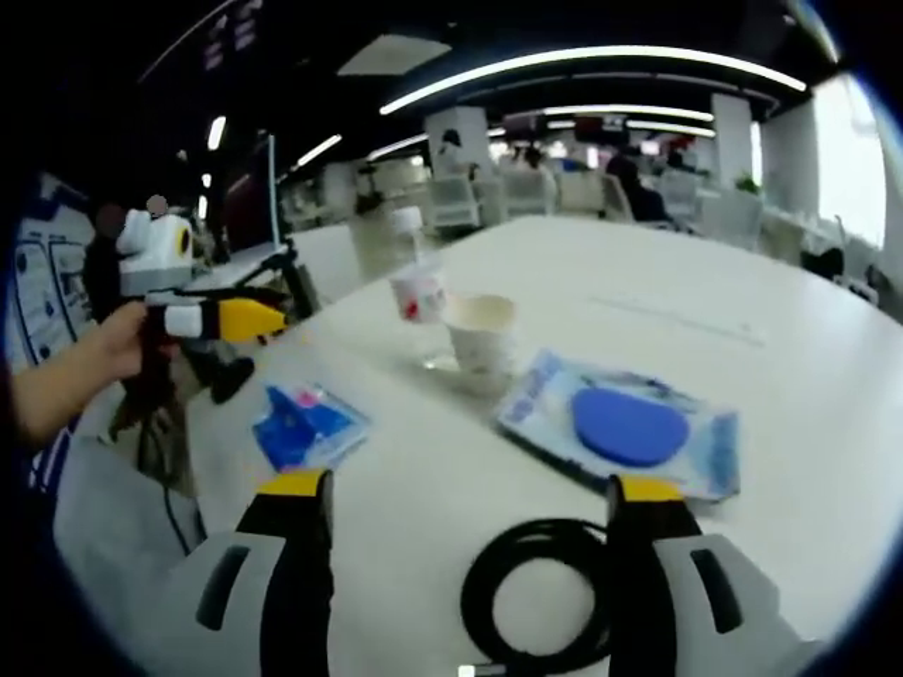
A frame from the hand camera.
The longest measurement of the paper cup located at (477, 320) is around 9.6 cm.
Width-wise, the paper cup located at (477, 320) comes in at 5.5 cm.
The depth at the paper cup located at (477, 320) is 28.7 cm.
